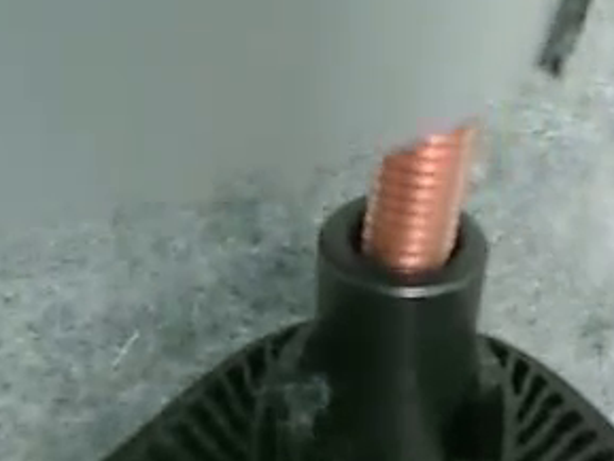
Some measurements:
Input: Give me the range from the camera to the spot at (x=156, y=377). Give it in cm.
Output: 19.8 cm
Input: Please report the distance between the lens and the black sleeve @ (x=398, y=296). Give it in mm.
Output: 96 mm
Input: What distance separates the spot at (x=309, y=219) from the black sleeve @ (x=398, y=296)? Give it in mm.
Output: 121 mm
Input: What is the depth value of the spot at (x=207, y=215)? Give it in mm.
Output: 220 mm
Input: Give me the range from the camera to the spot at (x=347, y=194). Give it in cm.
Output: 21.9 cm
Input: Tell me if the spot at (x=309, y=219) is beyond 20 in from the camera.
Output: No
